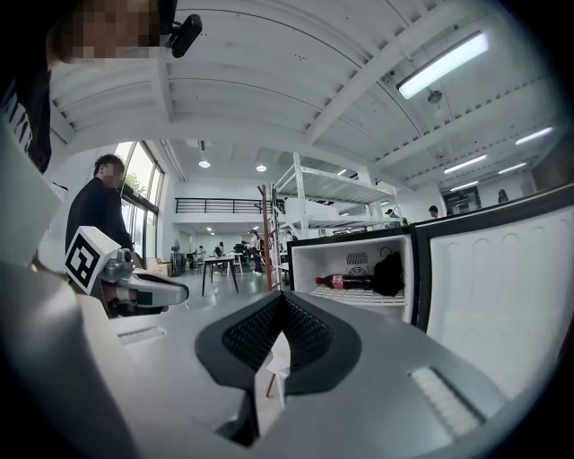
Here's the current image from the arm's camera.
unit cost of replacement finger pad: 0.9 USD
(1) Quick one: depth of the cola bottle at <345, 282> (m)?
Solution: 0.49
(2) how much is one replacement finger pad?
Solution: 0.9 USD
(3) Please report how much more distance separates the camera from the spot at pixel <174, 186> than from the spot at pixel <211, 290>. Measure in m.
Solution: 2.87
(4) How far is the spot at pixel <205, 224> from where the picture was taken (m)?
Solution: 5.94
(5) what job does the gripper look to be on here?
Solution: It looks like it's handling items in or out of the open white compartment.
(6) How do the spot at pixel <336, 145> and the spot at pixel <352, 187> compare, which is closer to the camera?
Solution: spot at pixel <352, 187>
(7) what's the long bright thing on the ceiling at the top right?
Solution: It's a tube-style ceiling light.
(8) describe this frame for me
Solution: A fisheye view past a gripper's dark jaws shows a bright, white-ceilinged workspace with people, tables, shelving and an open appliance.
